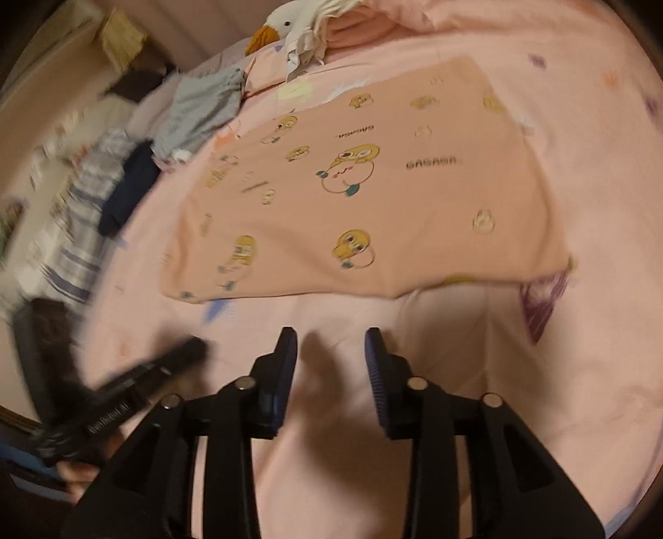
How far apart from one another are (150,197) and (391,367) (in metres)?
0.612

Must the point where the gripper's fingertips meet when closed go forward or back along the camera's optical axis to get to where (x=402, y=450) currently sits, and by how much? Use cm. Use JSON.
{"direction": "back", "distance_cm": 3.6}

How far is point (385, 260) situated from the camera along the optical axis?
13.5 centimetres

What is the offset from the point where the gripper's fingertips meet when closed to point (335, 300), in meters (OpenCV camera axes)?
(0.001, -0.020, 0.012)

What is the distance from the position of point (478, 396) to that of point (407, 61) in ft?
1.167

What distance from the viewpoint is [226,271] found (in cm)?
19.8

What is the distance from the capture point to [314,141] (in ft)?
0.704

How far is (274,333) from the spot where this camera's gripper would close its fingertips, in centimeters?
4.6

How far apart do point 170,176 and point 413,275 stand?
1.816 ft

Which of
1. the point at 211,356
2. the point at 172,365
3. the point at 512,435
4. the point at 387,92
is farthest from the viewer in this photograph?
the point at 387,92

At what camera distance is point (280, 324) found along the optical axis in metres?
0.155

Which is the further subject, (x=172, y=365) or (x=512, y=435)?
(x=172, y=365)

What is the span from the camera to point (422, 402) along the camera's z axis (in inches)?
2.71

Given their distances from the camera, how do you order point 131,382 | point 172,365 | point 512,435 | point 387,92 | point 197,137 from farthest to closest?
point 197,137 > point 387,92 > point 172,365 > point 131,382 > point 512,435

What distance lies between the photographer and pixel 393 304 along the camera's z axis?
4.98 inches

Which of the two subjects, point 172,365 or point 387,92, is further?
point 387,92

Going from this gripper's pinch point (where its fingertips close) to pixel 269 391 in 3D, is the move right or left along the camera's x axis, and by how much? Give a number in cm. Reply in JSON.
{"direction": "left", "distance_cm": 2.3}

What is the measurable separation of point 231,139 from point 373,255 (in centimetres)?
35.7

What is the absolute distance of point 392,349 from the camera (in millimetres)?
118

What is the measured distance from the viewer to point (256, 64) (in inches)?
15.89

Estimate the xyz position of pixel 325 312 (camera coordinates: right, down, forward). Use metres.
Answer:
(-0.004, 0.024, 0.141)

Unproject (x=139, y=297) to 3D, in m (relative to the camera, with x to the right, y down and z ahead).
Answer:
(-0.282, 0.040, 0.290)

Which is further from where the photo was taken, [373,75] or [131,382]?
[373,75]

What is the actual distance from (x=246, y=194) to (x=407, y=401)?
0.217 meters

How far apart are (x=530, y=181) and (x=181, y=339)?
29.9 centimetres

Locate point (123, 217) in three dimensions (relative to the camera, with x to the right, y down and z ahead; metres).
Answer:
(-0.565, -0.144, 0.502)

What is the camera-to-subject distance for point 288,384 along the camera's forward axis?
91 millimetres
